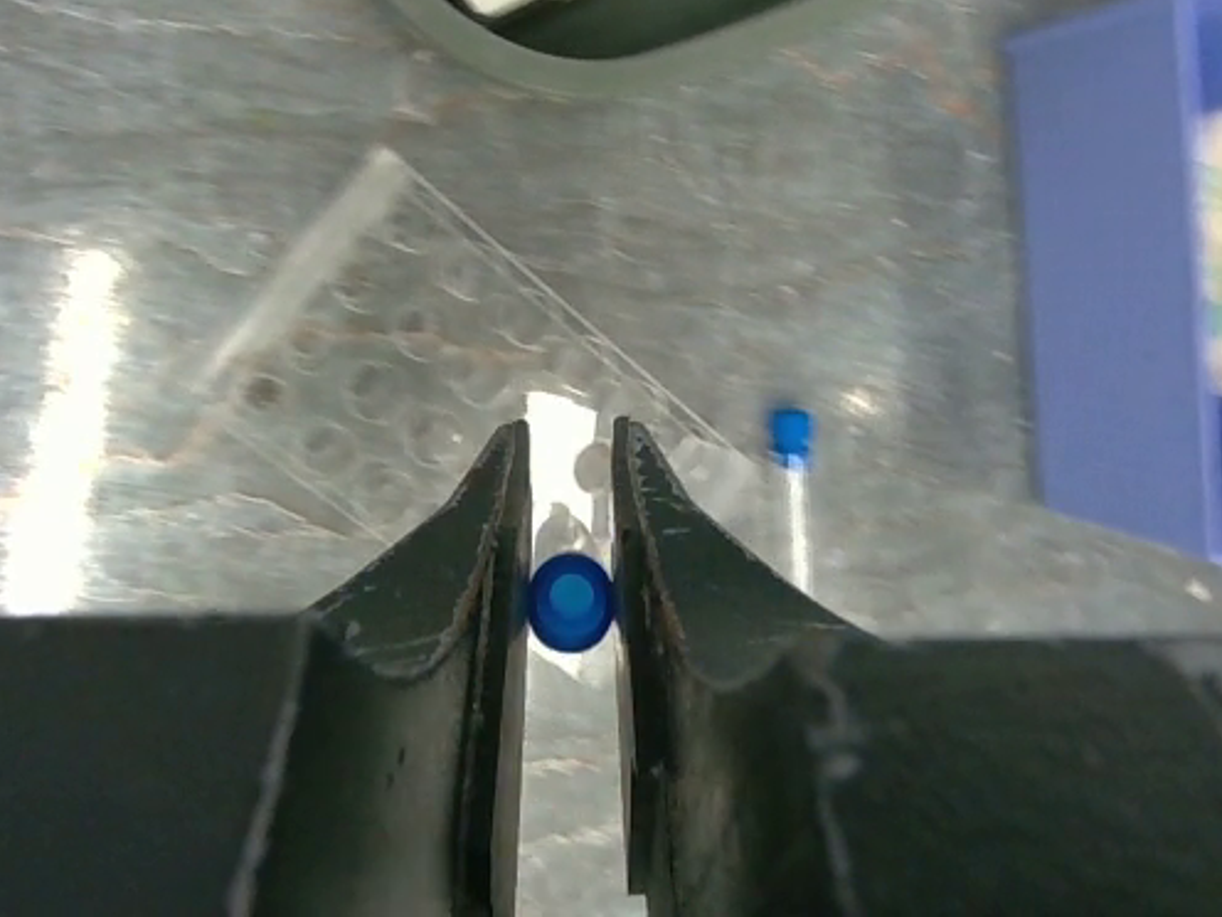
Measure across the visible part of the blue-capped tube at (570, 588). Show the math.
Physical size ≈ 1.4 cm
Opposite edges: (570, 553), (570, 654)
Apparent size = 654 - 553 = 101 px
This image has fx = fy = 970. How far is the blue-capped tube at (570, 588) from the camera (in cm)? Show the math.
Depth = focal length * physical size / apparent size = 970 * 1.4 / 101 = 13.4 cm
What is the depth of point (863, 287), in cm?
31.6
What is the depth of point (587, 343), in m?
0.286
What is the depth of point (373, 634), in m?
0.074
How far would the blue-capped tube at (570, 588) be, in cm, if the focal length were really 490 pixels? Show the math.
Depth = focal length * physical size / apparent size = 490 * 1.4 / 101 = 6.8 cm
